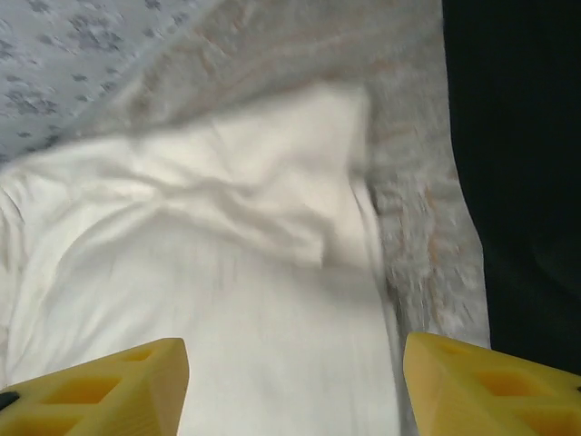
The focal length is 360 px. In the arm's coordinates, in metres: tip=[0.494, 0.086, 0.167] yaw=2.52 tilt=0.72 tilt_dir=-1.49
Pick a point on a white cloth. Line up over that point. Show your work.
White cloth: at (281, 374)
Spot straight below the gripper: (409, 291)
Error right in the picture ≈ -0.074 m
Error up in the picture ≈ -0.052 m
Picture right, in the arm's axes = (cos(yaw), sin(yaw)) = (cos(2.52), sin(2.52)) = (-0.813, 0.582)
Picture up, in the arm's axes = (-sin(yaw), cos(yaw)) = (-0.582, -0.813)
Move = error right × picture right + error up × picture up = -0.074 × (-0.813, 0.582) + (-0.052) × (-0.582, -0.813) = (0.090, -0.001) m
New position = tip + move = (0.494, 0.086) + (0.090, -0.001) = (0.584, 0.085) m
Length of the move = √(0.090² + (-0.001)²) = 0.090 m
Lined up already (within 0.02 m)? 0.090 ≥ 0.02, so no
